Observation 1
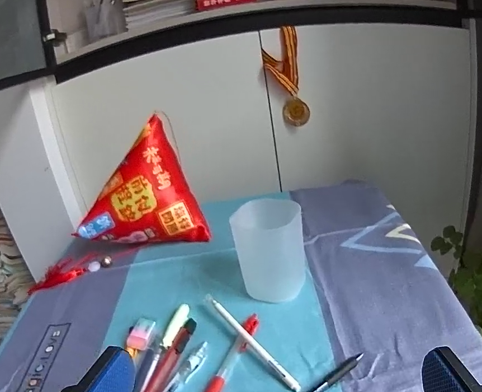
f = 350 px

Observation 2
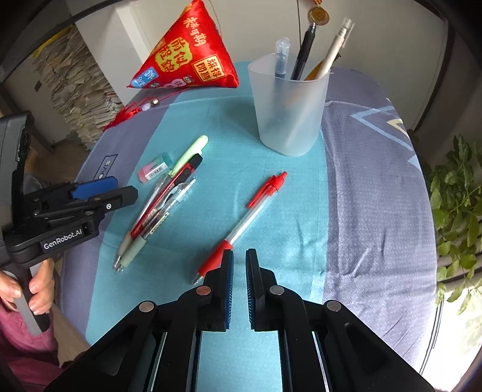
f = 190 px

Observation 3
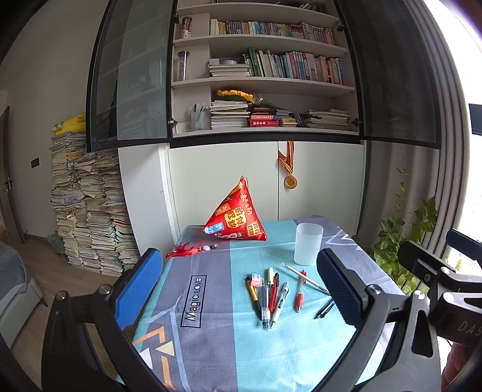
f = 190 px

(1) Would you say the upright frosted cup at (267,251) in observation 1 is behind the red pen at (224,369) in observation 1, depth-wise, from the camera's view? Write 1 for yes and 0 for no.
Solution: 1
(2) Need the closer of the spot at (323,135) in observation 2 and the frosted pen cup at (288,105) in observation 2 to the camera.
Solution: Comparing the spot at (323,135) in observation 2 with the frosted pen cup at (288,105) in observation 2, the nearer to the camera is the frosted pen cup at (288,105) in observation 2.
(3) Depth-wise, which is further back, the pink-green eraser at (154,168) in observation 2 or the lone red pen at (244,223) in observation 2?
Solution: Out of the pink-green eraser at (154,168) in observation 2 and the lone red pen at (244,223) in observation 2, the one further from the camera is the pink-green eraser.
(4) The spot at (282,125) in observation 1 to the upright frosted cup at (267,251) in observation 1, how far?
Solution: The segment joining the spot at (282,125) in observation 1 and the upright frosted cup at (267,251) in observation 1 has a length of 0.502 m.
